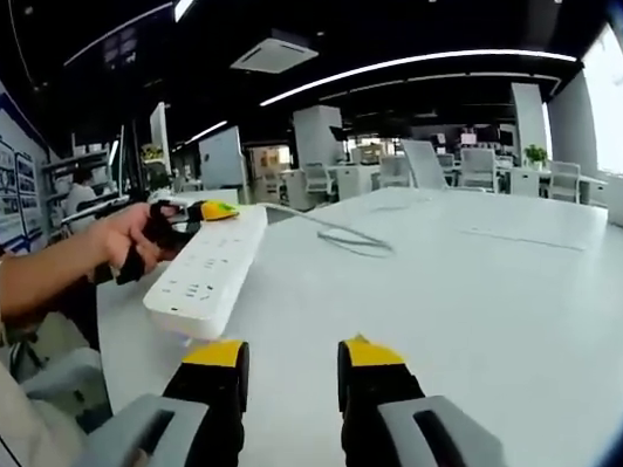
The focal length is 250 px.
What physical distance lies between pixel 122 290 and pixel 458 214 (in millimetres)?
732

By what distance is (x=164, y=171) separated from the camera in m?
2.668

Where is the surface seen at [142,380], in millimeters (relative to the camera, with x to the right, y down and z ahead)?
(-137, 124, 141)

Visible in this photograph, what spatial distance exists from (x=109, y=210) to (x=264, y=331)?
717 mm

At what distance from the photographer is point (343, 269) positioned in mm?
340

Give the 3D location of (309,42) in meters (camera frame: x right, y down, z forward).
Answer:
(0.030, -2.508, 2.543)

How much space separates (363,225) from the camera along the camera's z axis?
21.70 inches

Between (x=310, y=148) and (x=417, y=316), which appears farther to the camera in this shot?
(x=310, y=148)

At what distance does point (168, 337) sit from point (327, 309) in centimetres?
16.9

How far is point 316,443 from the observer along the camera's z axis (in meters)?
0.104

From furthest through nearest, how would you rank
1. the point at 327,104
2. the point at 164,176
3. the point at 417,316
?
the point at 327,104
the point at 164,176
the point at 417,316

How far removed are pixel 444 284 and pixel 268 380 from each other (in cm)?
22.4

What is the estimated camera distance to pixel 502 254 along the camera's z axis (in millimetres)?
310

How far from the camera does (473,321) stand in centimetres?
18.8

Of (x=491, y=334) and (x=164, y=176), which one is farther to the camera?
(x=164, y=176)

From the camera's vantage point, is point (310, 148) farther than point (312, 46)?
Yes

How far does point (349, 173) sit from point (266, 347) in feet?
11.606

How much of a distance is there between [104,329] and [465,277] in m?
0.453

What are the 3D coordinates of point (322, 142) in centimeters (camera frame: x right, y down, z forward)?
(31.2, -236.6, 611.4)

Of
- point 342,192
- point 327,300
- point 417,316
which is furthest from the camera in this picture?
point 342,192

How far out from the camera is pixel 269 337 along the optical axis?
0.209 meters

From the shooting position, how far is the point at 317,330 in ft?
0.706

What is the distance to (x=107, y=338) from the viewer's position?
186mm
